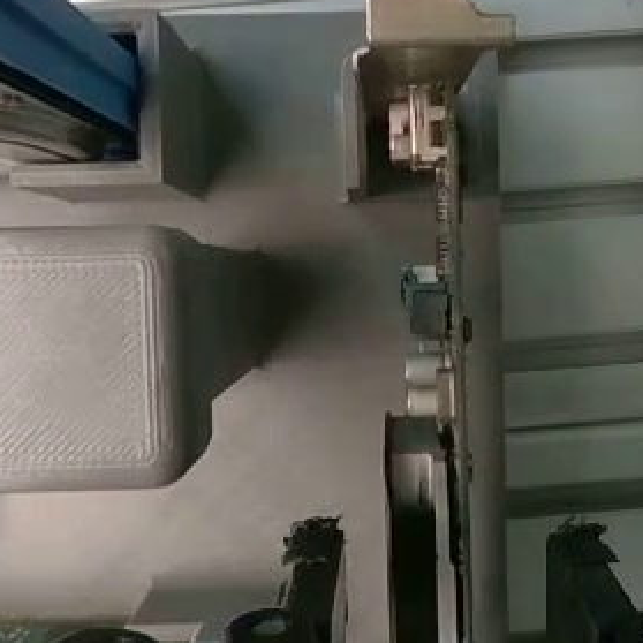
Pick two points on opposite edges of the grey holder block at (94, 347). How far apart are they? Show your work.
Physical span ≈ 2.8 cm
Opposite edges: (92, 229), (98, 487)
Apparent span = √((98 − 92)² + (487 − 229)²) = 258 px
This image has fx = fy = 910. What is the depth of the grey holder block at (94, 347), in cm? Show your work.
Distance = focal length × physical span ÷ apparent span = 910 × 2.8 ÷ 258 = 9.9 cm
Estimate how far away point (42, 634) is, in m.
0.226
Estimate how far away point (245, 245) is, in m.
0.237
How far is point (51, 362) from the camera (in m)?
0.096
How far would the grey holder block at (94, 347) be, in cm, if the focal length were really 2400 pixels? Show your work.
Distance = focal length × physical span ÷ apparent span = 2400 × 2.8 ÷ 258 = 26.0 cm
